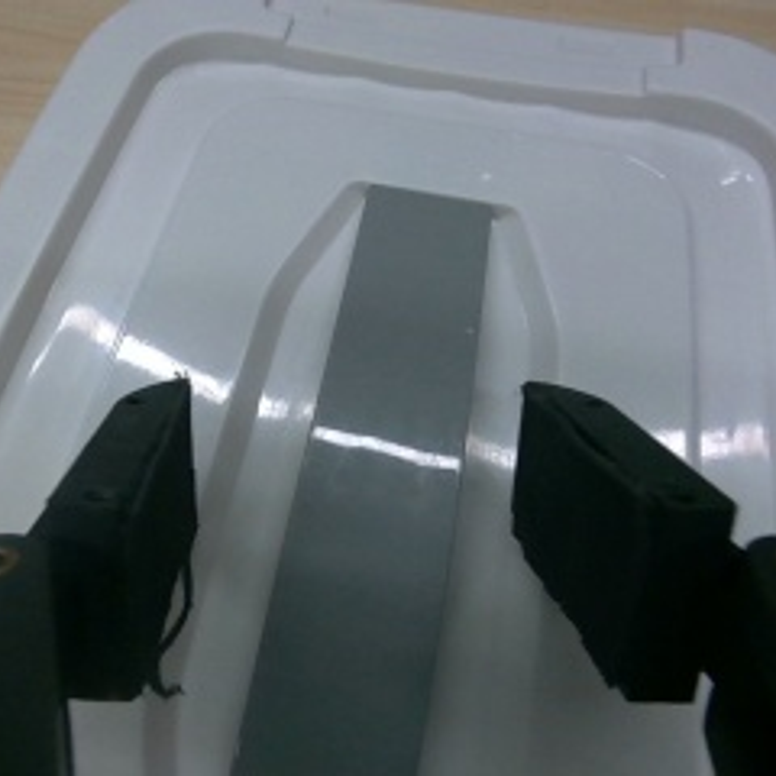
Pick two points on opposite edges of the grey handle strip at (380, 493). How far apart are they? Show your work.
Physical size ≈ 2.6 cm
Opposite edges: (297, 477), (456, 508)
Size in pixels = √((456 - 297)² + (508 - 477)²) = 162 px
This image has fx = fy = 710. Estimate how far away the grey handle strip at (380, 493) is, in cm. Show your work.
Distance from the camera = focal length × physical size / size in pixels = 710 × 2.6 / 162 = 11.4 cm
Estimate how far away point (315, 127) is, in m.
0.152
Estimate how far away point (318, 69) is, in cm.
15.9
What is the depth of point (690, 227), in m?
0.138
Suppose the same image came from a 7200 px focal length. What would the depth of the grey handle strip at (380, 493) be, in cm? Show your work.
Distance from the camera = focal length × physical size / size in pixels = 7200 × 2.6 / 162 = 115.6 cm
